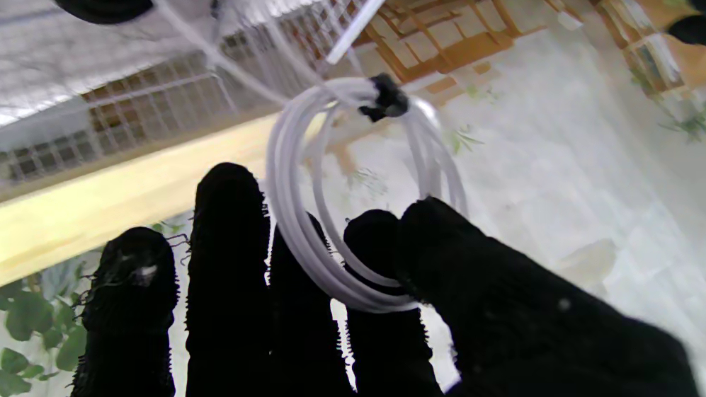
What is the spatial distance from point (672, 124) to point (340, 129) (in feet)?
2.251

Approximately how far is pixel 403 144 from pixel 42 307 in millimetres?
683

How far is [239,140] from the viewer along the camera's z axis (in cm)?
24.8

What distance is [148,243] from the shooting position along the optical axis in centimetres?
9.2

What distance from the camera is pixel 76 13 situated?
221 millimetres

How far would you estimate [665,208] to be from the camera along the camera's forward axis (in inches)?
30.97

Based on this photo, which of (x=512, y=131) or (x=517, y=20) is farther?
(x=517, y=20)

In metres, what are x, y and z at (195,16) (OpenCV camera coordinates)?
(-0.170, -0.197, 0.410)

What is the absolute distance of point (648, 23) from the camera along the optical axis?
0.896 m

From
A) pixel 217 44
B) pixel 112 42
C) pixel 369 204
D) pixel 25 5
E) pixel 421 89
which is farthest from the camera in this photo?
pixel 421 89

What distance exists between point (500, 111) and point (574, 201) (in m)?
0.215

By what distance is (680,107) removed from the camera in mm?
869

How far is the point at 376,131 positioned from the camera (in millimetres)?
732

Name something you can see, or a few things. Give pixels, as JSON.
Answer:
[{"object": "coiled white cable", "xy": [328, 235]}]

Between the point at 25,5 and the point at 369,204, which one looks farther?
the point at 369,204

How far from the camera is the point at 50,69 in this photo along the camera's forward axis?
0.374 metres

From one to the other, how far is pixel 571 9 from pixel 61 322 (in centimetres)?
116.3

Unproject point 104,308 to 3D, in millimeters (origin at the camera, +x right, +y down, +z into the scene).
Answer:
(-60, 26, 87)
